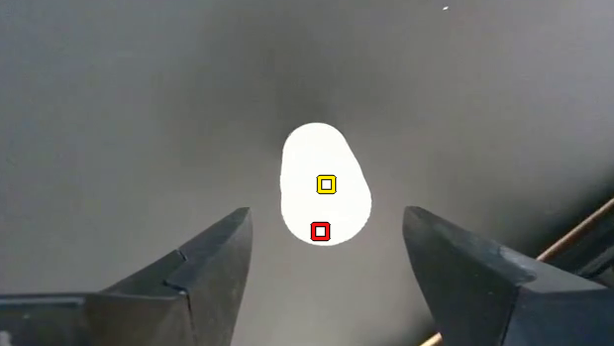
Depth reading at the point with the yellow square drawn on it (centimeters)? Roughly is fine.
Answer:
The point with the yellow square drawn on it has a depth from the camera of 11 cm.
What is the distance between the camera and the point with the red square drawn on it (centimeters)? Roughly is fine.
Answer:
The point with the red square drawn on it has a depth from the camera of 11 cm.
